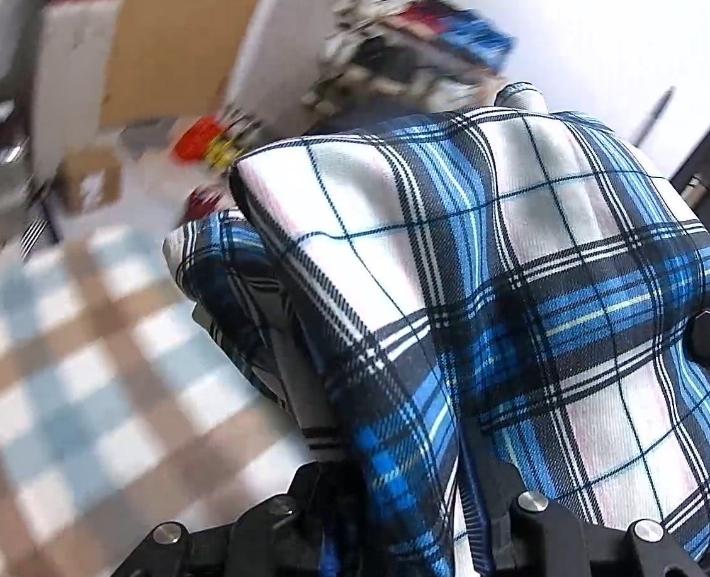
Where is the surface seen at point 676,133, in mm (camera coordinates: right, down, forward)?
(981, -544, 844)

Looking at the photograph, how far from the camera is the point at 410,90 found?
113.8 cm

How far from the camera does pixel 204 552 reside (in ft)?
0.222

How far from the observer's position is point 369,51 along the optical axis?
1118 mm

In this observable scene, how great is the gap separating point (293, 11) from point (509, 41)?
1.208 meters

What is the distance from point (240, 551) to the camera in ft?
0.212

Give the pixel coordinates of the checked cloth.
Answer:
(29,377)

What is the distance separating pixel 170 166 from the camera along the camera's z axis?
1490 mm

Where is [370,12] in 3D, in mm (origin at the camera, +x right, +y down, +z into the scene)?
(15, -955, 1092)

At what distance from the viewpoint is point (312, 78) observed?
5.487 feet

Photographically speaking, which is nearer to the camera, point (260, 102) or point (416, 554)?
point (416, 554)

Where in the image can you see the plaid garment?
[501, 294]

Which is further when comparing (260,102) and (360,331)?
(260,102)

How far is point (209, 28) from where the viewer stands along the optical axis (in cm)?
157.9

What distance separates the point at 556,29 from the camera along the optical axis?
0.962 meters

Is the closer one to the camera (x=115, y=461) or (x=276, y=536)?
(x=276, y=536)

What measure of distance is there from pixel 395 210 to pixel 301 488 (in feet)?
0.255

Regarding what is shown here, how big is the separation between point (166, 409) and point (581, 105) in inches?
53.07

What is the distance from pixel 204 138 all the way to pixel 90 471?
155.9cm
